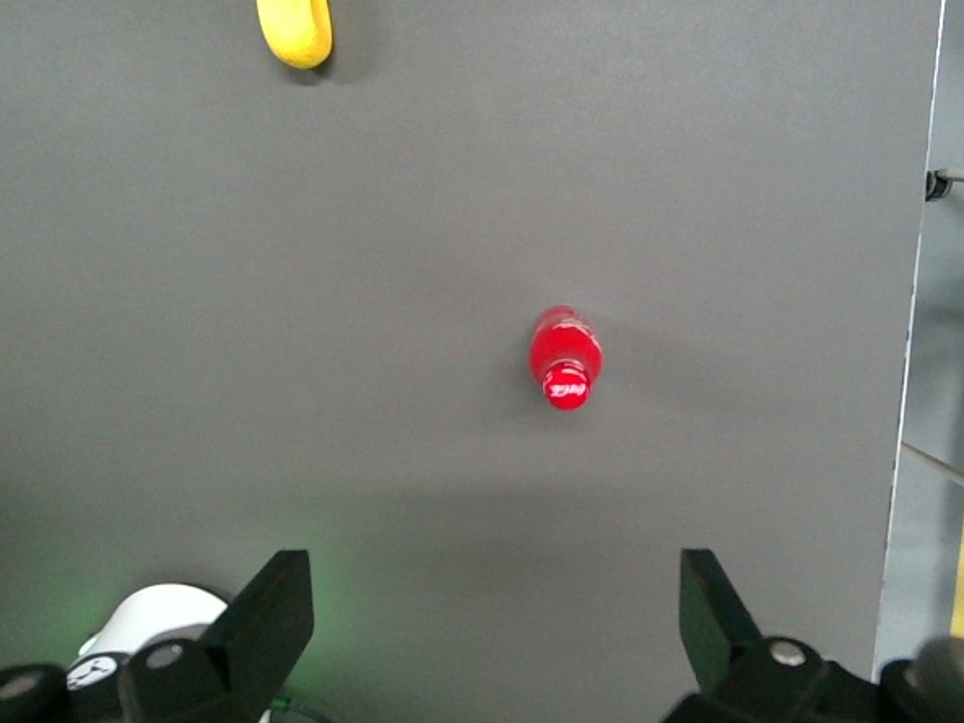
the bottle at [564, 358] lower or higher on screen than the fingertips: Higher
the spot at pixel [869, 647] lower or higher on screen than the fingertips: Lower
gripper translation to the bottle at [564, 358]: Right: 32 mm, up: 15 mm, forward: 245 mm
